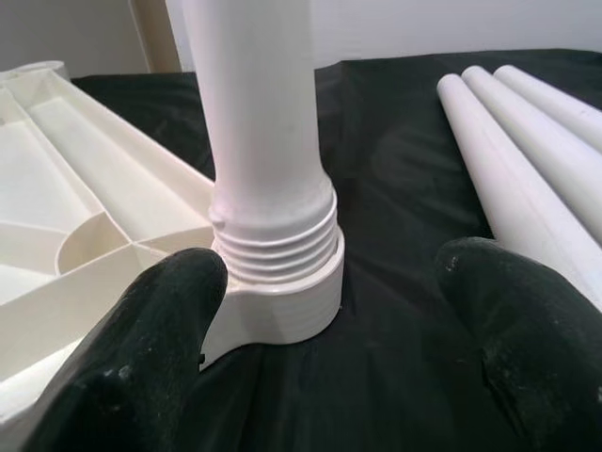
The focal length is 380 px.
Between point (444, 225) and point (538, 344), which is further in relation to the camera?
point (444, 225)

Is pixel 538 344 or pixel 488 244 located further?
pixel 488 244

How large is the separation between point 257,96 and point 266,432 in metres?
0.111

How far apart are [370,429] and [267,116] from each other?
10.9 centimetres

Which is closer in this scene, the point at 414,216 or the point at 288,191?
the point at 288,191

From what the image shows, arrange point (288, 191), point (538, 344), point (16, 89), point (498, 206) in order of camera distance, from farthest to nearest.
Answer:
point (16, 89)
point (498, 206)
point (288, 191)
point (538, 344)

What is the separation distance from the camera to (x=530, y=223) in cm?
17.1

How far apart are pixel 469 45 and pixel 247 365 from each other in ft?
1.483

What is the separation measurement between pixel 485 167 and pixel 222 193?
16.6 cm

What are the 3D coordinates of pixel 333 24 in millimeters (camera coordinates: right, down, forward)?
(41, -238, 457)

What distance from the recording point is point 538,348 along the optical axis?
0.064m

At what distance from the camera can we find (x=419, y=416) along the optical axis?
0.133m

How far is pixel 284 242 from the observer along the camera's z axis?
130 millimetres

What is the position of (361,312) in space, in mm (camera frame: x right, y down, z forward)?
(29, 41, 176)

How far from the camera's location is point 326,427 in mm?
131

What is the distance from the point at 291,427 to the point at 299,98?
110 mm

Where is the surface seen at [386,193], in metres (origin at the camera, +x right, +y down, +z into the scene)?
(0.059, -0.020, 0.261)

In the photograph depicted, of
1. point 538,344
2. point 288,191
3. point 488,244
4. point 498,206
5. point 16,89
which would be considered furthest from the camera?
point 16,89

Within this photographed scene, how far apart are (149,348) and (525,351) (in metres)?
0.064

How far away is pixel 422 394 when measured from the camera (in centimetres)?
14.0

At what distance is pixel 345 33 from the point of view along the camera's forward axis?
1.505 feet

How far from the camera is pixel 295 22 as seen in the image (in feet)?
0.334

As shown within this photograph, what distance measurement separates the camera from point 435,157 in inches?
11.62
